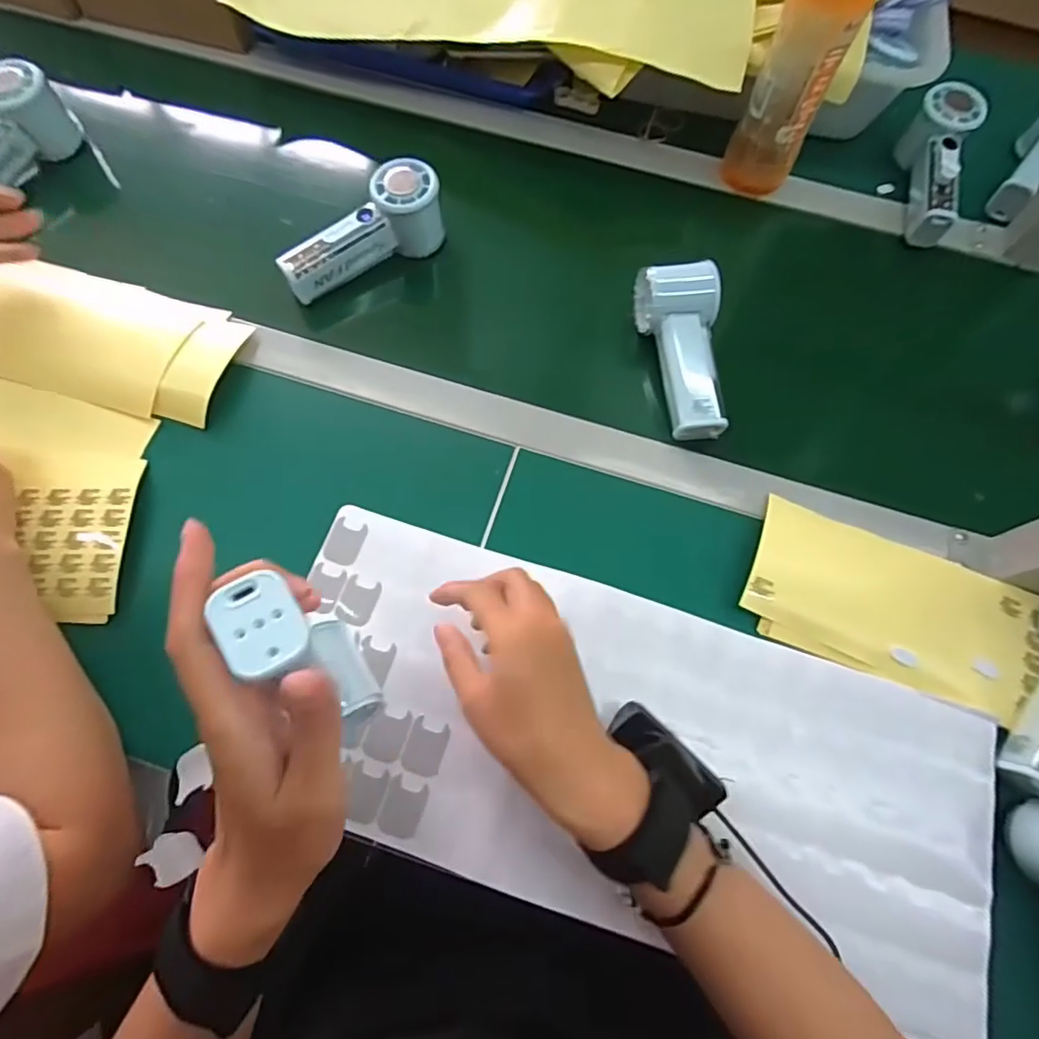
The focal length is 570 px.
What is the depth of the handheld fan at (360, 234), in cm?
49.9
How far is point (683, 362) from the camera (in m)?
0.445
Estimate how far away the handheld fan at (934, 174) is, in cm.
54.2
